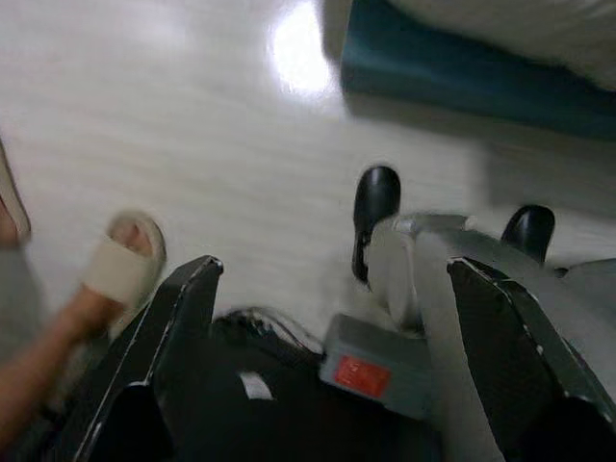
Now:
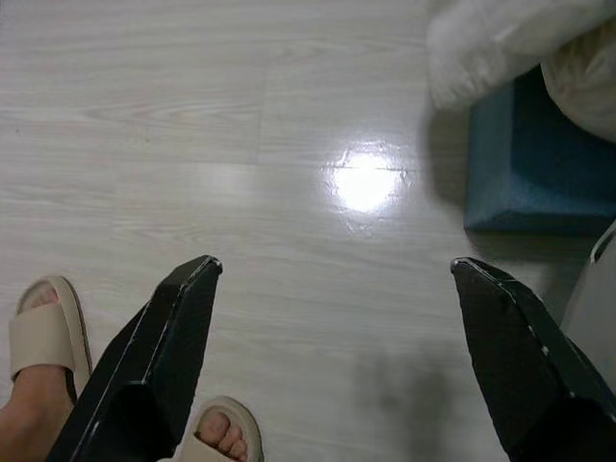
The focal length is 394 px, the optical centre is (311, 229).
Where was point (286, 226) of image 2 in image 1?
[187, 68]
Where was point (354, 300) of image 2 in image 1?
[244, 140]
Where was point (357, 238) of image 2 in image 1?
[251, 85]
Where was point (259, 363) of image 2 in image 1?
[163, 187]
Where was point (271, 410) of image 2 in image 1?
[173, 225]
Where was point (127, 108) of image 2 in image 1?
out of view
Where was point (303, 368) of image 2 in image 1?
[200, 193]
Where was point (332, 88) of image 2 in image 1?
out of view
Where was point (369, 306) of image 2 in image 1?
[256, 145]
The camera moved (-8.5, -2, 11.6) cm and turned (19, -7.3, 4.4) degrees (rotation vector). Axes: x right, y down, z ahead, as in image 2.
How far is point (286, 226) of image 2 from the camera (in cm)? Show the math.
Same point in image 1: (187, 68)
Lens distortion: small
Without the rotation = (187, 68) rotated by (-19, 7.3, -4.4) degrees = (241, 216)
Shift in x = 241 - 286 = -45 px
Pixels from centre = 241 - 311 = -70 px
Depth = (focal length * move right - pixels from centre * move ahead) / shift = (394 * (-8.5) - (-70) * 11.6) / (-45) = (-3349 - (-812)) / (-45) = -2537 / (-45) = 56.4 cm
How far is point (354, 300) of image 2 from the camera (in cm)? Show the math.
Same point in image 1: (244, 140)
Lens distortion: small
Without the rotation = (244, 140) rotated by (-19, 7.3, -4.4) degrees = (294, 276)
Shift in x = 294 - 354 = -60 px
Pixels from centre = 294 - 311 = -17 px
Depth = (focal length * move right - pixels from centre * move ahead) / shift = (394 * (-8.5) - (-17) * 11.6) / (-60) = (-3349 - (-197.2)) / (-60) = -3151.8 / (-60) = 52.5 cm
